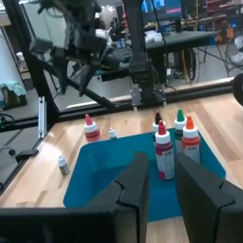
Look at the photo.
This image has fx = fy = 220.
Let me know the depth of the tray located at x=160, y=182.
Around 429mm.

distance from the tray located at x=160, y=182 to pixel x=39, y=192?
Just about 262mm.

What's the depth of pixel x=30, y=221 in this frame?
37mm.

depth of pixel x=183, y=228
It's roughly 326mm from the lens.

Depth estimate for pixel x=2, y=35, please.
I'd say 4065mm.

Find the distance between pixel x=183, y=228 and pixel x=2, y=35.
Approximately 4658mm.

